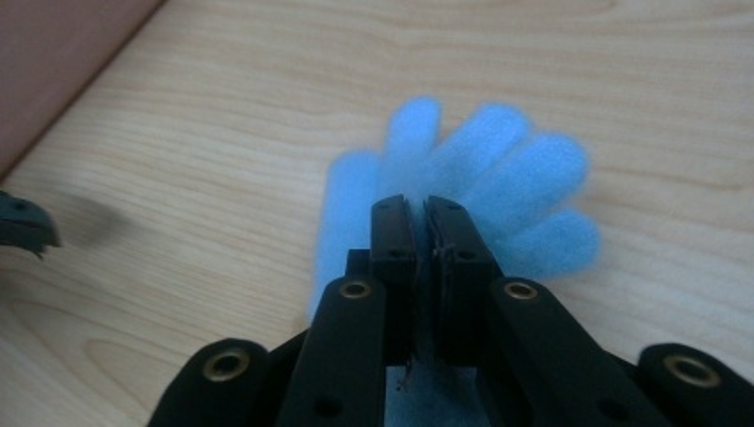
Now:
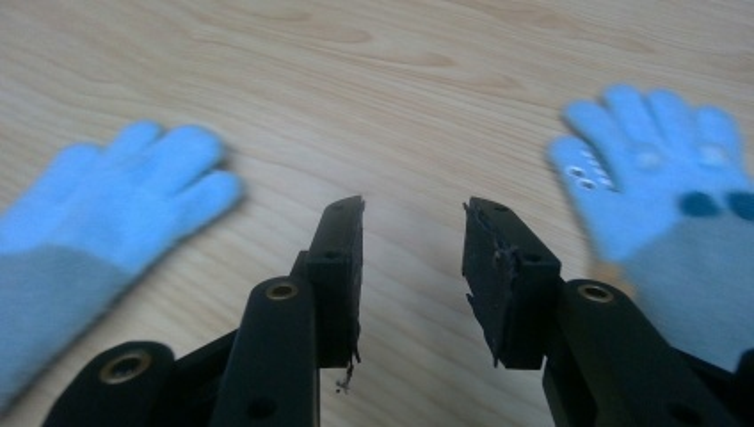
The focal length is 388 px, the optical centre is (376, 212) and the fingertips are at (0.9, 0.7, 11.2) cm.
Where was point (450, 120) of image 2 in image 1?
out of view
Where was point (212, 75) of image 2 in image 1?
[448, 81]
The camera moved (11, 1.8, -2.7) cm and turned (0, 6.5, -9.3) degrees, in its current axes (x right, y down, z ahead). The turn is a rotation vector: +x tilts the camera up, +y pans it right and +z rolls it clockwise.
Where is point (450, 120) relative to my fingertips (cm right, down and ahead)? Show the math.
Match in image 1: out of view, so can't triangulate
Depth: about 18.9 cm
Right of the camera = (x - centre x) * depth / focal length = (450 - 376) * 18.9 / 388 = 3.6 cm
Down from the camera = (y - centre y) * depth / focal length = (120 - 212) * 18.9 / 388 = -4.5 cm
From the fingertips = (right, down, depth) - fingertips = (3.6, -4.5, 18.9) - (0.9, 0.7, 11.2) = (2.7, -5.2, 7.7) cm
Between the fingers? no
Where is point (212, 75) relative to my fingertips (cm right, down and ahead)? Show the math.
Match in image 1: (448, 81)
Lens distortion: small
With the camera's turn undone = (448, 81) rotated by (0, -6.5, 9.3) degrees = (423, 93)
Shift in x = 423 - 212 = 211 px
Pixels from centre = 423 - 376 = 47 px
Depth = (focal length * move right - pixels from centre * move ahead) / shift = (388 * 11 - 47 * (-2.7)) / 211 = (4268 - (-126.9)) / 211 = 4394.9 / 211 = 20.8 cm
Right of the camera = (x - centre x) * depth / focal length = (212 - 376) * 20.8 / 388 = -8.8 cm
Down from the camera = (y - centre y) * depth / focal length = (75 - 212) * 20.8 / 388 = -7.3 cm
From the fingertips = (right, down, depth) - fingertips = (-8.8, -7.3, 20.8) - (0.9, 0.7, 11.2) = (-9.7, -8.0, 9.6) cm
Between the fingers? no
